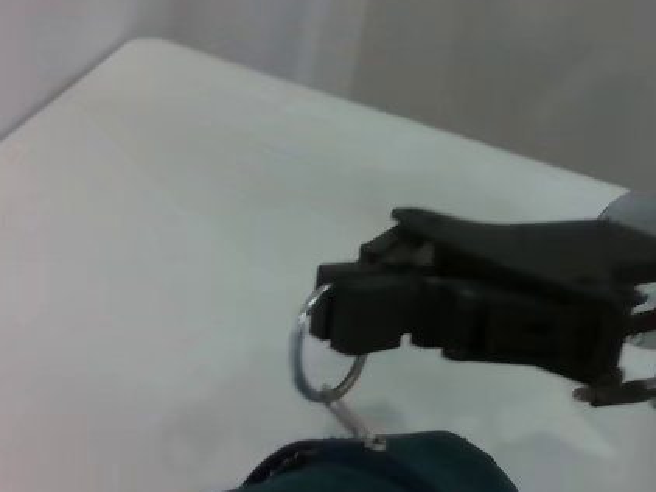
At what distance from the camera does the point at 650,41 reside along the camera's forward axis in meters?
1.53

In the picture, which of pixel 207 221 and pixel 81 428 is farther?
pixel 207 221

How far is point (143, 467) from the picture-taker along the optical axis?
449mm

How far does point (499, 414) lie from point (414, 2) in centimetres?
121.0

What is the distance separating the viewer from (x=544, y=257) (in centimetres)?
29.8

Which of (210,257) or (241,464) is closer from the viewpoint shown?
(241,464)

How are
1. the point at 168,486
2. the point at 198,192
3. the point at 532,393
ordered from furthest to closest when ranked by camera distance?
the point at 198,192 > the point at 532,393 > the point at 168,486

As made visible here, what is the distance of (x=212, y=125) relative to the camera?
2.288 feet

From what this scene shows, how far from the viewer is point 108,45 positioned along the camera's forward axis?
74.2 centimetres

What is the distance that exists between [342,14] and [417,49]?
0.722 feet

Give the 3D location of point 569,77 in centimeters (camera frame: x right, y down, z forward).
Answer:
(40.6, -28.3, 159.5)

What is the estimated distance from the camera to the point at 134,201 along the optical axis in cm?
61.0

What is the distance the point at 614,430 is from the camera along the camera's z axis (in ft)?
1.70

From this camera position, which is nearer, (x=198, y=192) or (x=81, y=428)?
(x=81, y=428)

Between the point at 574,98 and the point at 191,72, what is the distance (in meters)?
1.02

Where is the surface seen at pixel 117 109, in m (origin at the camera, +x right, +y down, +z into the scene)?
(-0.149, -0.096, 0.689)

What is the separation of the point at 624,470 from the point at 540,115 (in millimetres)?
1219

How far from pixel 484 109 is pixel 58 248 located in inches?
47.82

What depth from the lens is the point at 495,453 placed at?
49.0cm

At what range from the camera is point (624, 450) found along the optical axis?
1.665ft

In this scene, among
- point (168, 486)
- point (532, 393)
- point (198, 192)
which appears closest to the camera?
point (168, 486)

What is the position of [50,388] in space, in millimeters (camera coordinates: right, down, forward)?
(-138, 71, 478)

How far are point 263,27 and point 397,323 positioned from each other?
859 mm
